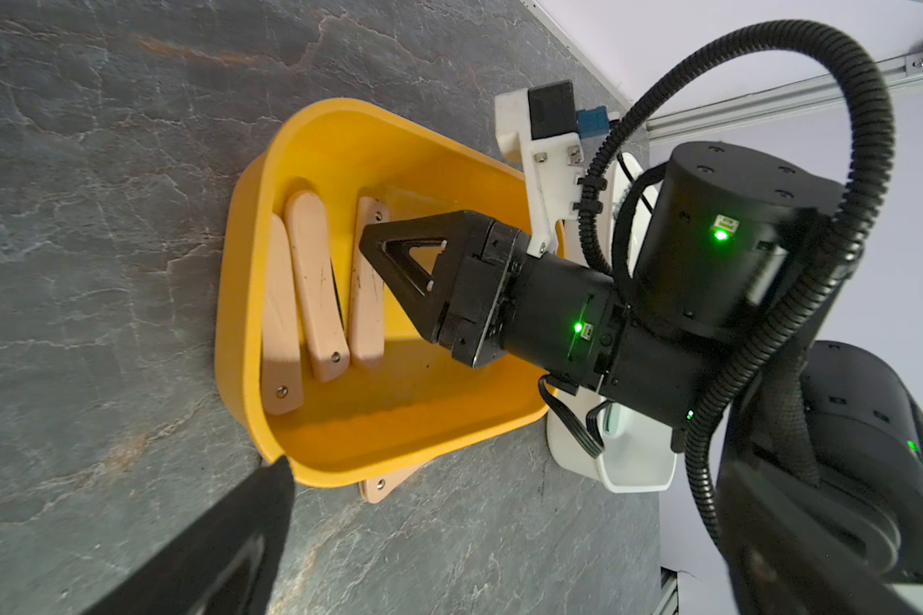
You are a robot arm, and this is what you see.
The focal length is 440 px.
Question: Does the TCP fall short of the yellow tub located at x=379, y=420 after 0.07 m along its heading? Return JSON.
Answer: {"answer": true}

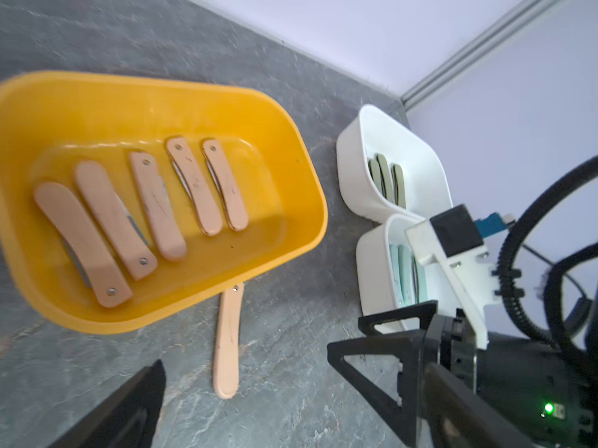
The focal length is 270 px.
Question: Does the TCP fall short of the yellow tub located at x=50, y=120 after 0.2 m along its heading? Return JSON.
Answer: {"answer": false}

